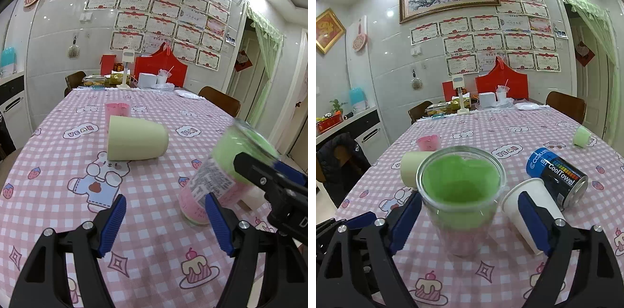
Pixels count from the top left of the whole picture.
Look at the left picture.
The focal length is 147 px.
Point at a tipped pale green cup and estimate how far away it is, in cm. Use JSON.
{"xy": [136, 141], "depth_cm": 23.1}
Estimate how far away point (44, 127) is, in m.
0.290
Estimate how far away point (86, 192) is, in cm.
19.2
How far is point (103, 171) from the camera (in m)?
0.235
